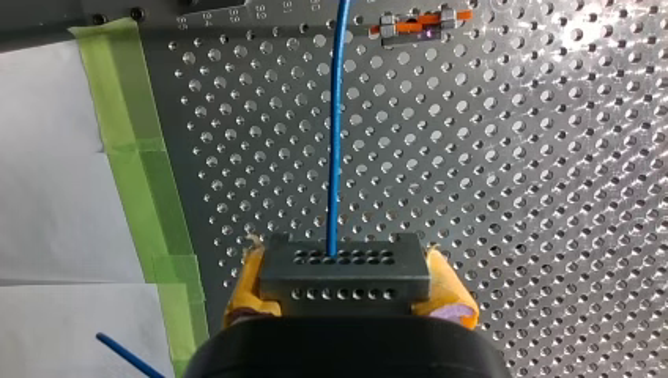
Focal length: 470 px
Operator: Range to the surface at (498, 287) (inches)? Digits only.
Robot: 16
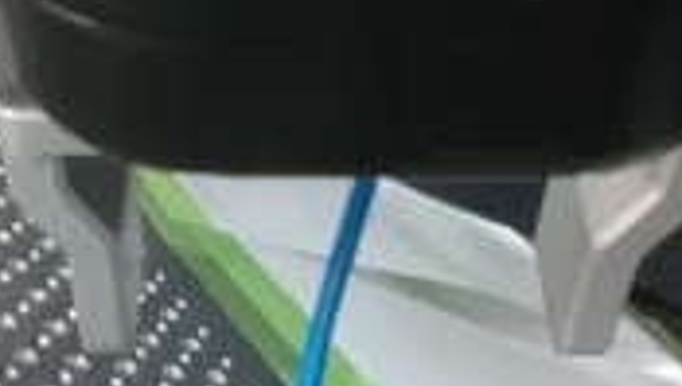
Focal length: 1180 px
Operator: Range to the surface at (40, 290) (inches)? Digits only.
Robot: 17
